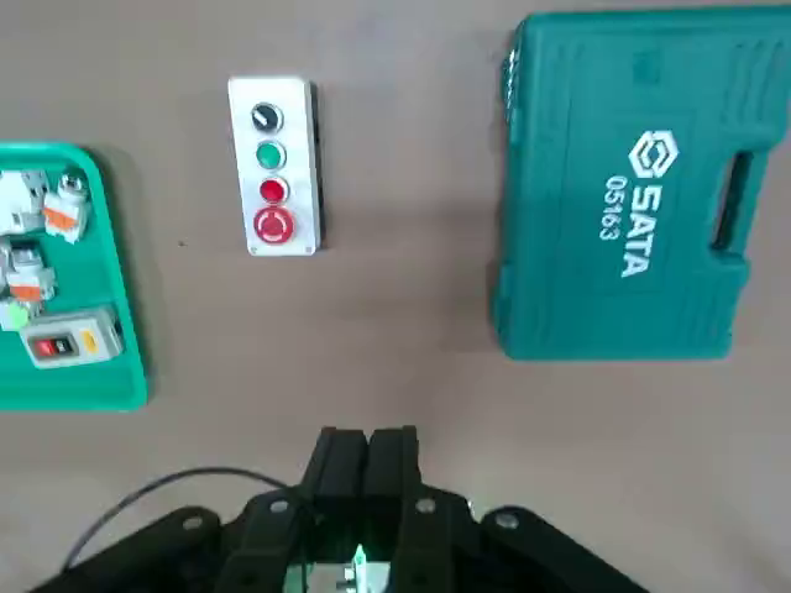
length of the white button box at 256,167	17 cm
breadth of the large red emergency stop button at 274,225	4 cm
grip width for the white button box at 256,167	8 cm
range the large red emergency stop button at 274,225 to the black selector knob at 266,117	10 cm
